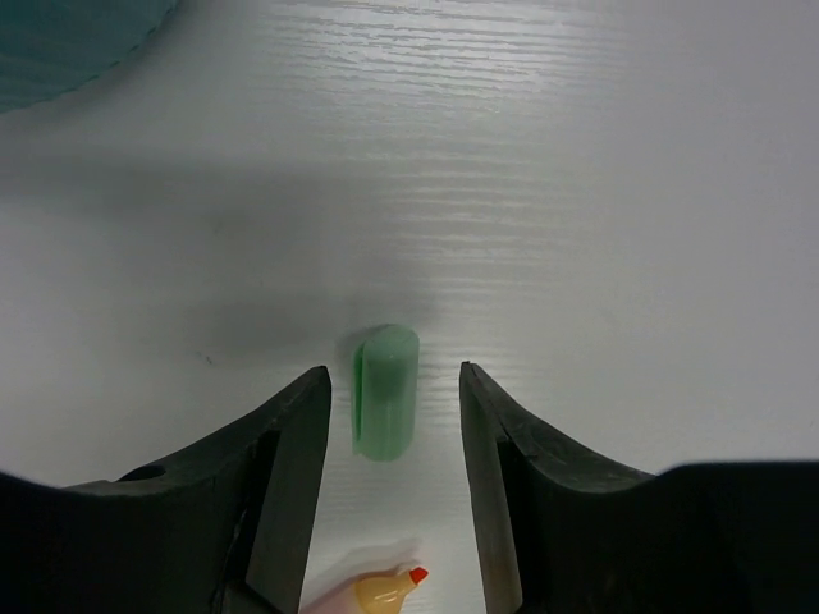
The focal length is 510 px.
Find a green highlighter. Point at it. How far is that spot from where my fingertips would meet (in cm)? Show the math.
Where the fingertips would meet: pixel (394, 376), depth ≈ 14.9 cm
Green highlighter: pixel (385, 370), depth ≈ 16.0 cm
Forward = object depth − fingertip depth = 16.0 − 14.9 = 1.1 cm
Right of the fingertips ≈ -0.3 cm
Down from the fingertips ≈ 0.0 cm
Straight-line distance = √(forward² + right² + down²) = √(1.1² + (-0.3)² + 0.0²) = 1.1 cm
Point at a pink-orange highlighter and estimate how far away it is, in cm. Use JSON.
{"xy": [376, 594], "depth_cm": 19.6}
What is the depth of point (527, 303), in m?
0.179
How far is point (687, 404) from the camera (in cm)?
20.6
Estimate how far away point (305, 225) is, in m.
0.158
